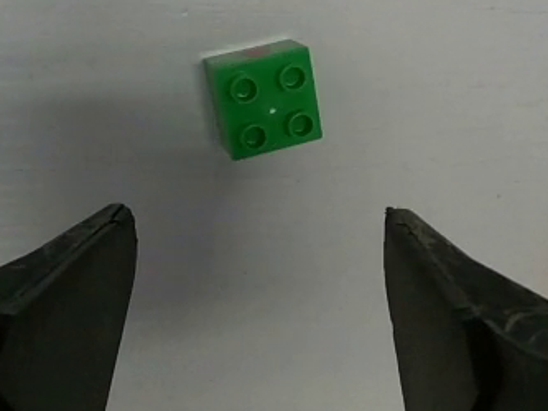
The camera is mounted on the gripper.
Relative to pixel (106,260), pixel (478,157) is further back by 131 millimetres.
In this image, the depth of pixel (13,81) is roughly 202 millimetres.
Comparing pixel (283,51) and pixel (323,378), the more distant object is pixel (323,378).
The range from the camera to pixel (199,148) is 227 millimetres.
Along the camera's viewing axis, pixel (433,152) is 253 millimetres out.
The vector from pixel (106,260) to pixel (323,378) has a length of 171 millimetres.
